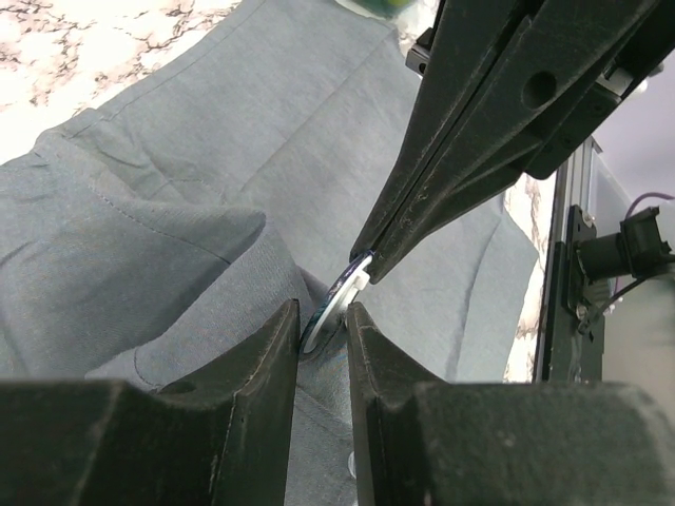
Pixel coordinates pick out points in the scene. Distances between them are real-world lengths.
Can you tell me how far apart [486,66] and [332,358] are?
0.343ft

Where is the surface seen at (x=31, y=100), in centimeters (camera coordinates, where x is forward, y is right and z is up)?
(23.9, -18.1, 9.2)

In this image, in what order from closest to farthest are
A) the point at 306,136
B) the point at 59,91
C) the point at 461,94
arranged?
the point at 461,94 < the point at 59,91 < the point at 306,136

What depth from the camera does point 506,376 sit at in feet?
1.477

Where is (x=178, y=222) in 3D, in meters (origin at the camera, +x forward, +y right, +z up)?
(0.193, -0.076, 0.016)

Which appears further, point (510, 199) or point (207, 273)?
point (510, 199)

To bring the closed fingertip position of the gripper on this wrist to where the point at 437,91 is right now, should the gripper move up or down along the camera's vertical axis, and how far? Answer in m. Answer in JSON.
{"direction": "up", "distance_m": 0.068}

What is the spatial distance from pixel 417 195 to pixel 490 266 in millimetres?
378

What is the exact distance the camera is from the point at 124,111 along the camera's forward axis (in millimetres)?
268

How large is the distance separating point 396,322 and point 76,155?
0.267 meters

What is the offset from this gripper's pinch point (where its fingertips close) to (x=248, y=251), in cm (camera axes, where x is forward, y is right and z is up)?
(1.9, -3.1, 2.1)

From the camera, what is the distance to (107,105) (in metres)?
0.263

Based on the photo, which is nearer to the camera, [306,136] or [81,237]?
[81,237]

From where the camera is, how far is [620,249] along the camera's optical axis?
22.07 inches

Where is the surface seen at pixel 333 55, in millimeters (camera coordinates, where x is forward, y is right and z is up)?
(399, -6, 197)

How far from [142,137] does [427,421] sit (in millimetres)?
290

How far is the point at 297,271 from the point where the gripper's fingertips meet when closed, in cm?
3.0

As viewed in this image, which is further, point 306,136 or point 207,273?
point 306,136

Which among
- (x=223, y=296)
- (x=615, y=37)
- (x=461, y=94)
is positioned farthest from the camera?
(x=223, y=296)

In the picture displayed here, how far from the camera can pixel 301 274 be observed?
0.176 meters

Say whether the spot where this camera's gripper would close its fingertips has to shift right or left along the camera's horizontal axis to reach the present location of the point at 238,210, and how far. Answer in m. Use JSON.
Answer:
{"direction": "left", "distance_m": 0.040}

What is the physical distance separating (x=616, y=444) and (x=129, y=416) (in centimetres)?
3.8

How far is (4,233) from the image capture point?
0.189 metres

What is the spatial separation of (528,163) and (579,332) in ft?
1.652

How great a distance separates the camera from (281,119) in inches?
13.52

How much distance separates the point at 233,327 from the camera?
15.5cm

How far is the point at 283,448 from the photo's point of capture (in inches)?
3.77
